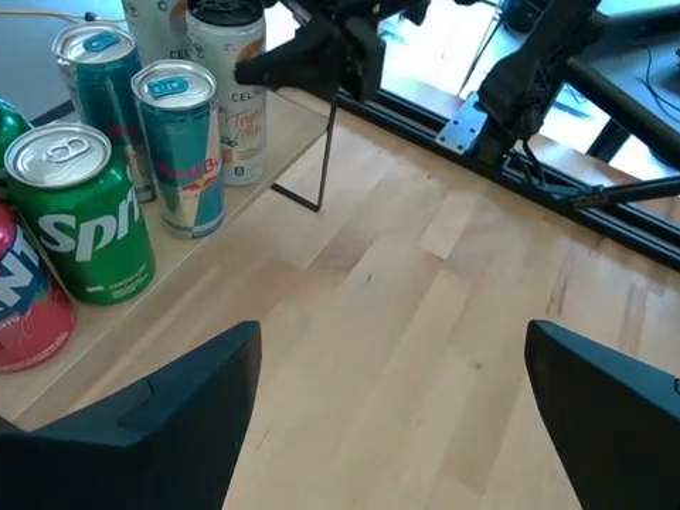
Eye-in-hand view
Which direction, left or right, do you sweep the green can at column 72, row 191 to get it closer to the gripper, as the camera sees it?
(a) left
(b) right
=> (b)
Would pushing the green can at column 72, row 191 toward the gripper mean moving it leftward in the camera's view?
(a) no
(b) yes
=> (a)
